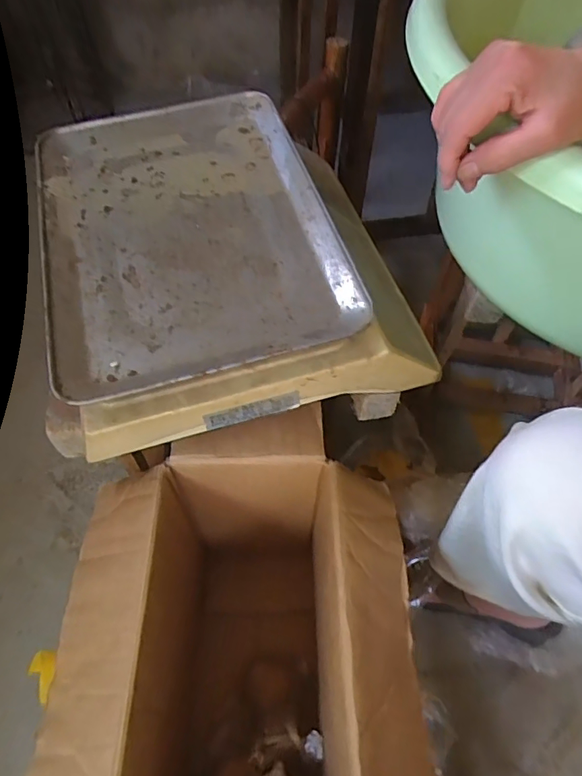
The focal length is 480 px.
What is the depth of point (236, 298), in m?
0.407
